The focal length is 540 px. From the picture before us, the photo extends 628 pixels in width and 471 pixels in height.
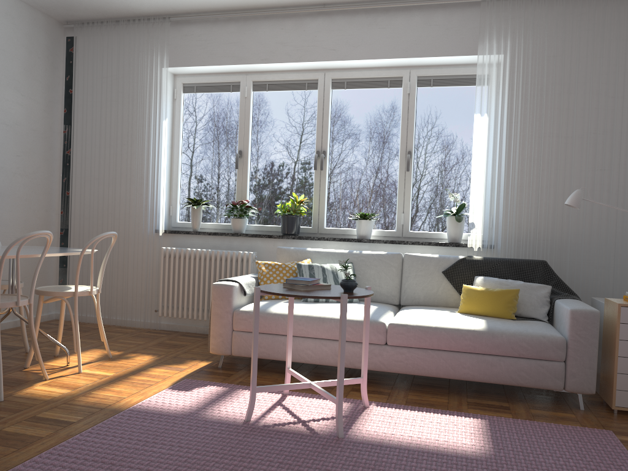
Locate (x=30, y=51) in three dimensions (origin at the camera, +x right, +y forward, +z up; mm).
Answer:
(-2577, 4952, 1765)

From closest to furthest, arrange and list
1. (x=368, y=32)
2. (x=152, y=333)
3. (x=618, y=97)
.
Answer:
1. (x=618, y=97)
2. (x=368, y=32)
3. (x=152, y=333)

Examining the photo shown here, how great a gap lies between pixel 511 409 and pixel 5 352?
349cm

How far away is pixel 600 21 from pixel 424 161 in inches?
64.8

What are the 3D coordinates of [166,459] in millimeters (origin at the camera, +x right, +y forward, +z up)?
(-613, 2259, -889)

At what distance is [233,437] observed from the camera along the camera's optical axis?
99.1 inches

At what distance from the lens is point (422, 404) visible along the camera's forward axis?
3.17m

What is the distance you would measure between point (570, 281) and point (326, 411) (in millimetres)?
2310

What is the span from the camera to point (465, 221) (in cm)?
464

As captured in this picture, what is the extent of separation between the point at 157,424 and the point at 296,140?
3056 mm

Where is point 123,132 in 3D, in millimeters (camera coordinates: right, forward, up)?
(-1784, 5094, 1057)

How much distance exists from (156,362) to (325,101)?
267 centimetres

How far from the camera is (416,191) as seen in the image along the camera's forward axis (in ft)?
15.6

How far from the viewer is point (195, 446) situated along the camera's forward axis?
7.84ft

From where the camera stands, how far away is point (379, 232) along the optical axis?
479cm

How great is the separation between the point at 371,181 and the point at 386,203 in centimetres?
23

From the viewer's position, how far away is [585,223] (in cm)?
411

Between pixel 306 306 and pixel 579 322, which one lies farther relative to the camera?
pixel 306 306

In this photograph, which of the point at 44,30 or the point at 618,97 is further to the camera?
the point at 44,30

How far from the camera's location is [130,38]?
5.05 m

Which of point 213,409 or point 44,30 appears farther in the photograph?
point 44,30

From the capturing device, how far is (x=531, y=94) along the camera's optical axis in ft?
13.8

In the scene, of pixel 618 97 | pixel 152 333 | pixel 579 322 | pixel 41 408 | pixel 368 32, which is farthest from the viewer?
pixel 152 333
